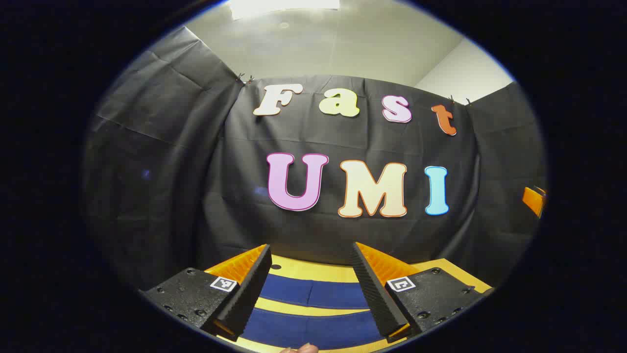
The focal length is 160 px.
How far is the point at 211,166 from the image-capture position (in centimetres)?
71.8

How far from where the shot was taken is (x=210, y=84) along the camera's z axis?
615 millimetres

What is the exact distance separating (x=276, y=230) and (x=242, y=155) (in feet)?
1.469

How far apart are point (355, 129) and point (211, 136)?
2.508 ft

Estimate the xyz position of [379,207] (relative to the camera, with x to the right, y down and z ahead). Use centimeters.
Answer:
(28.0, 13.5, 61.1)

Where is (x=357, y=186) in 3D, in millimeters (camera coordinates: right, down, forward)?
(182, 33, 628)

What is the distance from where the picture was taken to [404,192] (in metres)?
0.616

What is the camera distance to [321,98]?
0.760 m

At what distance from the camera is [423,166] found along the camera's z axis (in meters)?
0.631

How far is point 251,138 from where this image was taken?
2.429 ft

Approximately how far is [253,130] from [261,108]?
0.167 m

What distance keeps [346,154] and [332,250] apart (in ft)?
1.613

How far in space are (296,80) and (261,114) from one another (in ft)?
1.167

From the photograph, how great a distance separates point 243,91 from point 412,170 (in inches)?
44.42

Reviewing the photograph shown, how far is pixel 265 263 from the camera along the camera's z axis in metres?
0.116

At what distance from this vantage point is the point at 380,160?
2.176 feet

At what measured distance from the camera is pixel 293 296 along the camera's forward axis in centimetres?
39.1

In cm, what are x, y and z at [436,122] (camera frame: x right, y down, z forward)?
(74.5, -38.9, 67.1)
